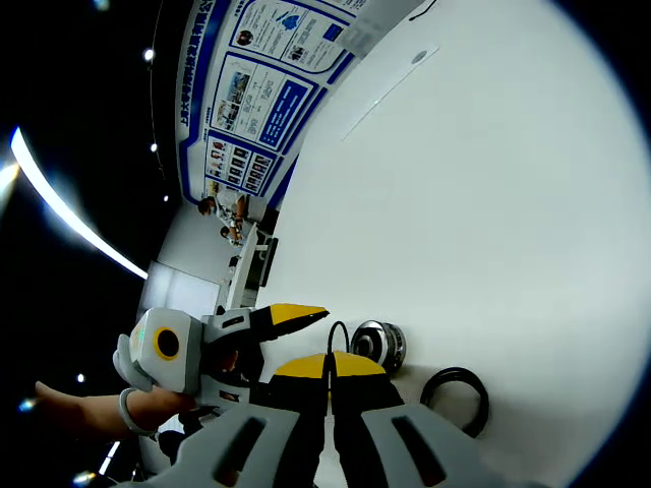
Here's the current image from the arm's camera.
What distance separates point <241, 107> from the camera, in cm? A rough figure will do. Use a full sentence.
The depth of point <241, 107> is 192 cm.
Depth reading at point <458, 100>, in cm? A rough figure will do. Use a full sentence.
From the look of it, point <458, 100> is 14 cm from the camera.
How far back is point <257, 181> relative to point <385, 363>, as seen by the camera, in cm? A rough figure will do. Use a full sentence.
The offset in depth of point <257, 181> relative to point <385, 363> is 303 cm.
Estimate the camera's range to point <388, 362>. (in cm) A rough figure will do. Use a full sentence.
The distance from the camera to point <388, 362> comes out to 13 cm.
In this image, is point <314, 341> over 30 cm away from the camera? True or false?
False.
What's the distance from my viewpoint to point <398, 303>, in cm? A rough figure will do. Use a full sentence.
The depth of point <398, 303> is 15 cm.
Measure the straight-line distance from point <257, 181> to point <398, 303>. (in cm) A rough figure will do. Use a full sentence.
The direct distance between point <257, 181> and point <398, 303> works out to 343 cm.
